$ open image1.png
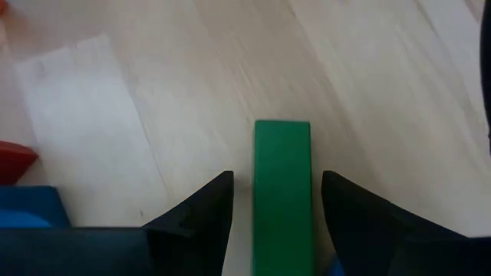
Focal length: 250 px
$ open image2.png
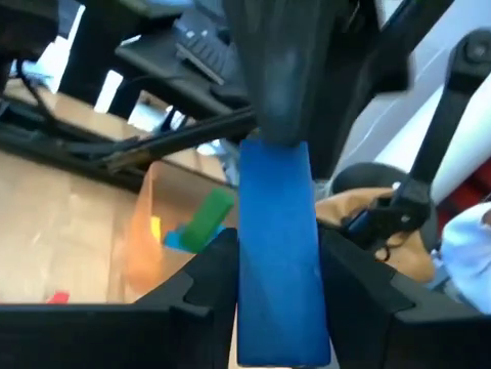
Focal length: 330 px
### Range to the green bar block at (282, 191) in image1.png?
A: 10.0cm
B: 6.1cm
A: 10.0cm

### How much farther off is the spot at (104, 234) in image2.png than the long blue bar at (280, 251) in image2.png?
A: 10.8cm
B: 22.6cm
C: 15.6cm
B: 22.6cm

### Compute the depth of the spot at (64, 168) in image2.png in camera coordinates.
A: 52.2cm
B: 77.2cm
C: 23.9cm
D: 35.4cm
D: 35.4cm

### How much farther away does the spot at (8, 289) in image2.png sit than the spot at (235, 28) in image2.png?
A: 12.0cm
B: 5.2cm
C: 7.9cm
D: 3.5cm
A: 12.0cm

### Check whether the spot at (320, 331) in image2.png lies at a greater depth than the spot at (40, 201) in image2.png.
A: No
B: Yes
A: No

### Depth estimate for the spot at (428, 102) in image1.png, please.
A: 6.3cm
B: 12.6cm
B: 12.6cm

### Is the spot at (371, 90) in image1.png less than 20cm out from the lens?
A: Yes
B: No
A: Yes

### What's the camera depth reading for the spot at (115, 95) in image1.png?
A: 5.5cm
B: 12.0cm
B: 12.0cm

